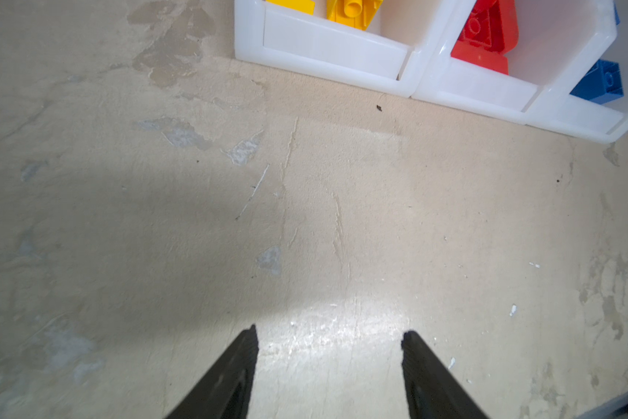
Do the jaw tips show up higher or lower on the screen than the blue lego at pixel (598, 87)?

Lower.

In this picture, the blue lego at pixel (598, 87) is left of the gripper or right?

Right.

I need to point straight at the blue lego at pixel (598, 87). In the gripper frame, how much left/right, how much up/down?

9.4 in right and 3.1 in up.

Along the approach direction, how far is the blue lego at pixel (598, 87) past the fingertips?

Around 7.1 in.

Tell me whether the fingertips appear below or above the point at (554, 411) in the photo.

Above.

